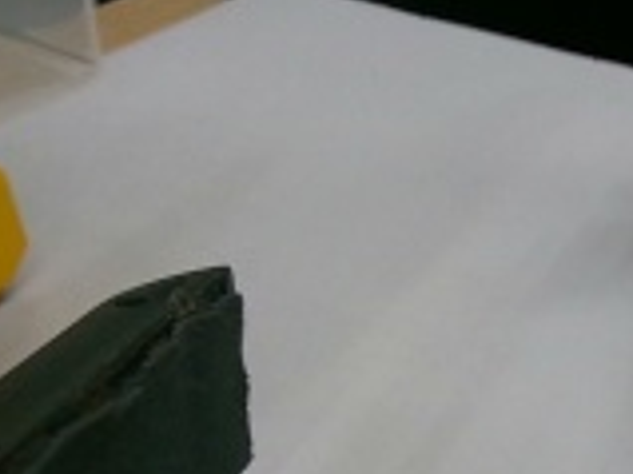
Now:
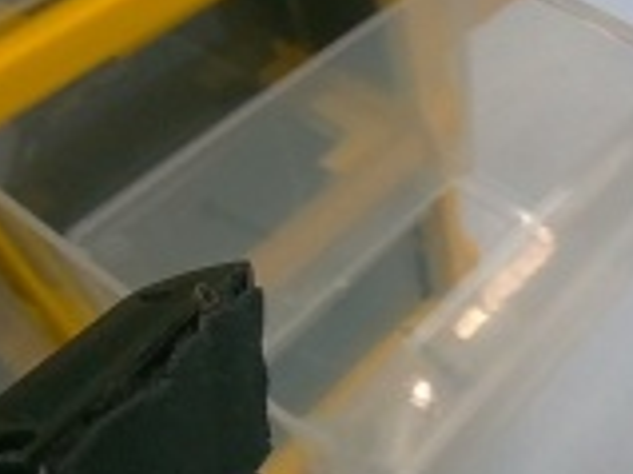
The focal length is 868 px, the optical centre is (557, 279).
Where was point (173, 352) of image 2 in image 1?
on the gripper
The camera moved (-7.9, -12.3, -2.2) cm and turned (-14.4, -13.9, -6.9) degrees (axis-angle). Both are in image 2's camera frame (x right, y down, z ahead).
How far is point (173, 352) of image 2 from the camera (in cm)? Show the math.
Match in image 1: it moves with the camera, so can't triangulate
Depth ≈ 7.6 cm
